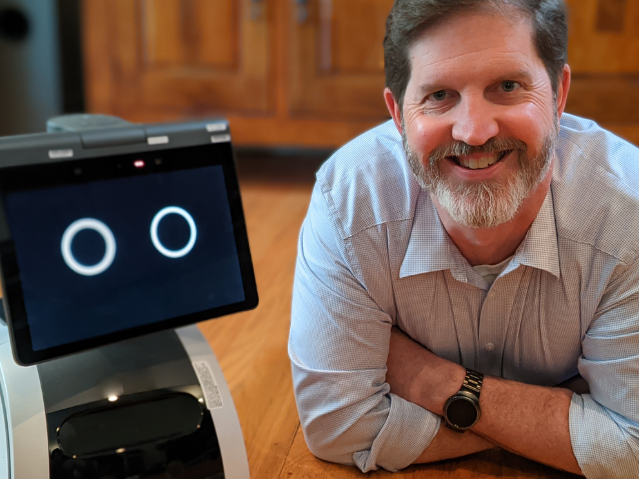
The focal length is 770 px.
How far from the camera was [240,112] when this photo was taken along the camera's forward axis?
2.48 metres

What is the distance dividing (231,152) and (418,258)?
293mm

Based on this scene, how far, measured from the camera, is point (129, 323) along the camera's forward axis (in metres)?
0.84

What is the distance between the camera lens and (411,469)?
3.54 ft

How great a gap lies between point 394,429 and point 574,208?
0.37 metres

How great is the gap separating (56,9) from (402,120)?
6.53 feet

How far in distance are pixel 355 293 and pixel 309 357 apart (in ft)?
0.36

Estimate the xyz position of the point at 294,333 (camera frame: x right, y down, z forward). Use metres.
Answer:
(-0.04, 0.13, 1.08)

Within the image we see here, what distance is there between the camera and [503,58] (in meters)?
0.91

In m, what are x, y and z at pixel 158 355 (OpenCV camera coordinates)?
(-0.19, 0.14, 0.92)

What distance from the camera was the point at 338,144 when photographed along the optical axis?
2.46 m

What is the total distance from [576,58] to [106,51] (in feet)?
4.80

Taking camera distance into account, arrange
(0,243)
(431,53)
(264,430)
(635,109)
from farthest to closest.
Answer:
1. (635,109)
2. (264,430)
3. (431,53)
4. (0,243)

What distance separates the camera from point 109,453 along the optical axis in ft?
2.75

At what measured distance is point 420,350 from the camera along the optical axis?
3.53 feet

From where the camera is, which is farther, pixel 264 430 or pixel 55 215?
pixel 264 430

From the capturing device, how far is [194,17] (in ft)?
7.83

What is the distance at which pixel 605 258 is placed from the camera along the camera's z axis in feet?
3.13

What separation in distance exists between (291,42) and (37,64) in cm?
90

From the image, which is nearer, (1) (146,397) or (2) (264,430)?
(1) (146,397)

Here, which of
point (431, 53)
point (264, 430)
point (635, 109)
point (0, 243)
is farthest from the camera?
point (635, 109)

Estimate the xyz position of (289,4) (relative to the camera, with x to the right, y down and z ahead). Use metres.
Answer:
(-0.09, -0.71, 2.34)

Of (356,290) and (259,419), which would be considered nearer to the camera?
(356,290)
